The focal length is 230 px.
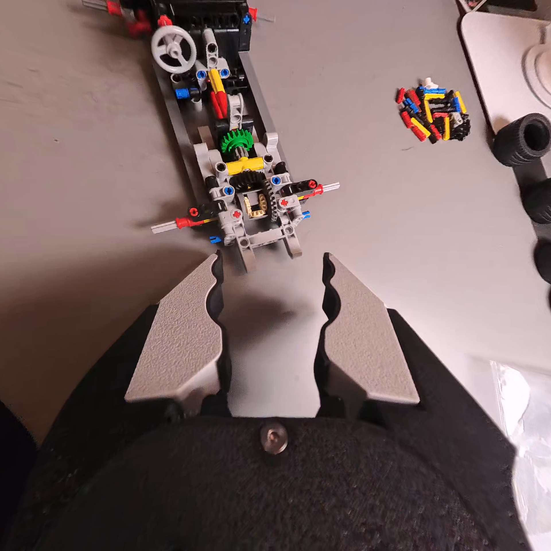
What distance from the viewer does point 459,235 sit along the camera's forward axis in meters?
0.215

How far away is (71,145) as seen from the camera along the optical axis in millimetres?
153

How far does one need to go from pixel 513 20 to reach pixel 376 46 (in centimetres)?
20.4

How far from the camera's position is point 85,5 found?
156 mm

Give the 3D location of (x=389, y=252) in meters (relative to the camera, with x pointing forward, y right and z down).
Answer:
(0.196, 0.097, -0.020)

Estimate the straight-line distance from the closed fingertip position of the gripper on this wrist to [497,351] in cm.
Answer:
21.9

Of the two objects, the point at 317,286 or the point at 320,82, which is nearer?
the point at 317,286

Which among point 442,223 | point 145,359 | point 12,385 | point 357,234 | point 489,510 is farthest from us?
point 442,223

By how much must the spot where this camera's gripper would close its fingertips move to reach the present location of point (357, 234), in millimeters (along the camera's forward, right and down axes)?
(39, 68, -20)

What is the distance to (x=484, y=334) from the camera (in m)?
0.205

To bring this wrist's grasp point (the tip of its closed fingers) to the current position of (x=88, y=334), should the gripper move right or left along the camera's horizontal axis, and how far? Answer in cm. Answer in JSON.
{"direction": "left", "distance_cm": 11.3}

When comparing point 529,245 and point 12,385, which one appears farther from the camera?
point 529,245

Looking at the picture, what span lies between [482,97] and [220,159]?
29.6 centimetres

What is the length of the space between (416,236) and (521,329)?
134mm

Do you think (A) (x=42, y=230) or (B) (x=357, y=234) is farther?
(B) (x=357, y=234)

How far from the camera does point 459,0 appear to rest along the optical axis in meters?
0.262

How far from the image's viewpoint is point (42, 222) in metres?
0.143

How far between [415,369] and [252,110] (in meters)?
0.197

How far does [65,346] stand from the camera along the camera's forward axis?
13.6 cm

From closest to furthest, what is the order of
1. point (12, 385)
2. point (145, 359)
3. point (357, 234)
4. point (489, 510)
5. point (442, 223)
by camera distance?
1. point (489, 510)
2. point (145, 359)
3. point (12, 385)
4. point (357, 234)
5. point (442, 223)

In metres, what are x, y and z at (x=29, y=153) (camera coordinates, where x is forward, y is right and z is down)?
(0.147, -0.156, -0.077)

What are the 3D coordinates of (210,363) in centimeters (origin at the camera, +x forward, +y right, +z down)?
(6.9, -1.9, 2.6)

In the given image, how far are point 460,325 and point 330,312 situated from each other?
0.169 metres

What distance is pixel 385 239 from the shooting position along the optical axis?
19.7 cm

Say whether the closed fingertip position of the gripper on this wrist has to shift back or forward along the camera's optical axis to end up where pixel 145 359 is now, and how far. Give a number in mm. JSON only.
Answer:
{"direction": "back", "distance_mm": 83}

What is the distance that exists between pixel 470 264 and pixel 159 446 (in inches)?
10.48

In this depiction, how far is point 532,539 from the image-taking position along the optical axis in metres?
0.160
